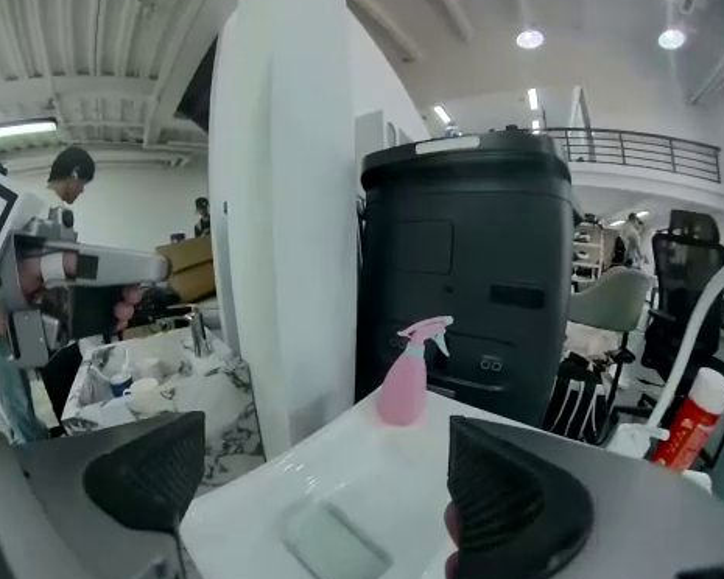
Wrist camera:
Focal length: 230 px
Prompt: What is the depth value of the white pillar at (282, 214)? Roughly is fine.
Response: Estimated at 41 centimetres.

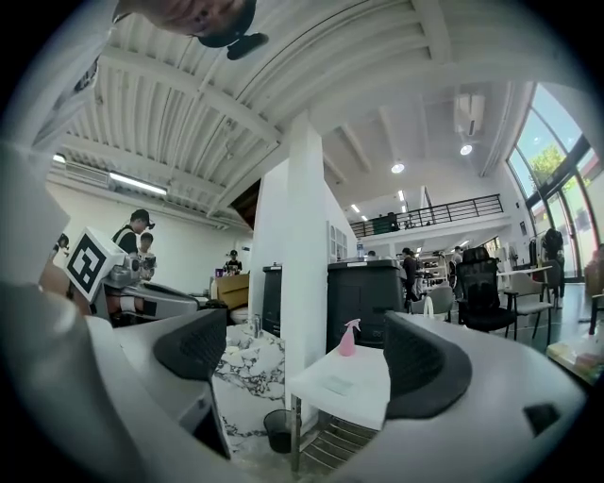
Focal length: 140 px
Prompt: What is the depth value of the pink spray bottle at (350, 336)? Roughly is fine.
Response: Estimated at 68 centimetres.

